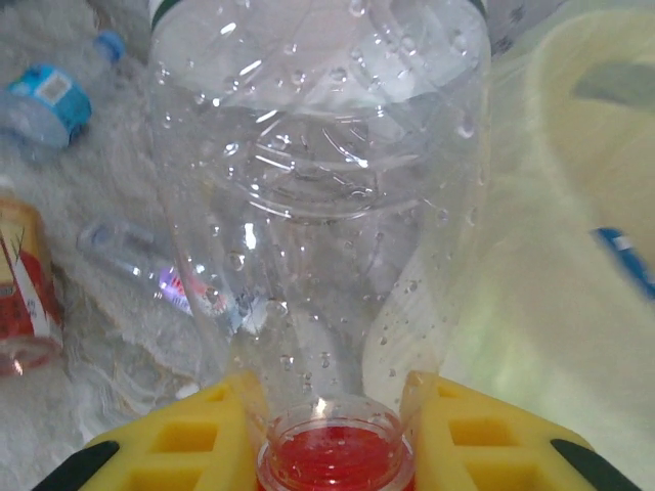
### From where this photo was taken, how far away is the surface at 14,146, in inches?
17.3

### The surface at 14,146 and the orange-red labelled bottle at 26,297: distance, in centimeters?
23.5

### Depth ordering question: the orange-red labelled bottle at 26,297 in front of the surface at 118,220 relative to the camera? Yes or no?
yes

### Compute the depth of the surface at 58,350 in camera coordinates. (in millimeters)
328

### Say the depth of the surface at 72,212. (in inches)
16.2

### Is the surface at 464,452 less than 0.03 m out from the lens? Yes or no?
no

